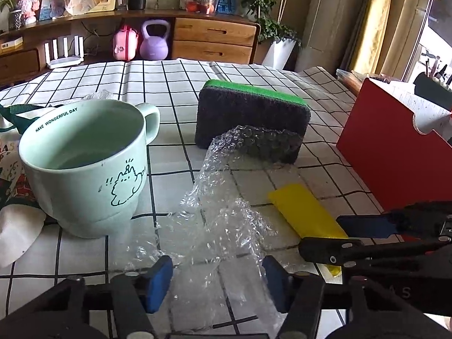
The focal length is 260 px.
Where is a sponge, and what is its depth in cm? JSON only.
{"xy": [228, 105], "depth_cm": 23.5}
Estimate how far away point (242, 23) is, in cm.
133.1
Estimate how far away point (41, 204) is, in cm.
14.0
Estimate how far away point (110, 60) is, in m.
1.385
